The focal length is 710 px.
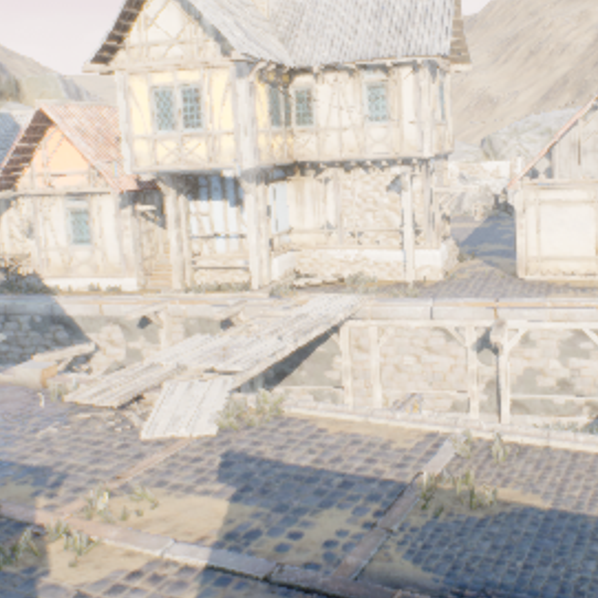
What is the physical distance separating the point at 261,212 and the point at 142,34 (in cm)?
623

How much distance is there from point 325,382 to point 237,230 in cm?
589

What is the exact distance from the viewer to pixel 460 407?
19529 millimetres

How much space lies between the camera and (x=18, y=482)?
11.3 m

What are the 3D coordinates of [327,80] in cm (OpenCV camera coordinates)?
(93, -700, 2194)

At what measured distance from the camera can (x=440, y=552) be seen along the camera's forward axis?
8.22m

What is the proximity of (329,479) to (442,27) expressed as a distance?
1543cm

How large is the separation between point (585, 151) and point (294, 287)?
979 cm

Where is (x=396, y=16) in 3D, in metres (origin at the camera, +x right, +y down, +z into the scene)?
(3.07, -9.06, 21.46)

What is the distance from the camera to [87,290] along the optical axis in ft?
83.9

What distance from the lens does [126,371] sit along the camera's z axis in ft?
49.9

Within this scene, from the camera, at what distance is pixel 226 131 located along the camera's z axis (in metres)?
20.3

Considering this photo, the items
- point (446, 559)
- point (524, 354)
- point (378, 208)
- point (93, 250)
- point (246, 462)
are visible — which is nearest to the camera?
point (446, 559)

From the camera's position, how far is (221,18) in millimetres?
19535

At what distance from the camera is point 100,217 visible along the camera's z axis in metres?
24.9

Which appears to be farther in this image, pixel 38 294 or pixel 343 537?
pixel 38 294

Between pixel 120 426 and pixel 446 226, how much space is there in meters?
15.0

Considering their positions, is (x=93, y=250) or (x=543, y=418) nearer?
(x=543, y=418)

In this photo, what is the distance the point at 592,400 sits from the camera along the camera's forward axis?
59.2ft

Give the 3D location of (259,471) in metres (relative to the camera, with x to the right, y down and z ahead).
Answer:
(-0.49, 2.38, 10.72)

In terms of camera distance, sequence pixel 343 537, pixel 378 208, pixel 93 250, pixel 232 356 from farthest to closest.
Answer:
pixel 93 250, pixel 378 208, pixel 232 356, pixel 343 537

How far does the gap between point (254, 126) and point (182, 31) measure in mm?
3352

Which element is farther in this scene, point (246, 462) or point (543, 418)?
point (543, 418)
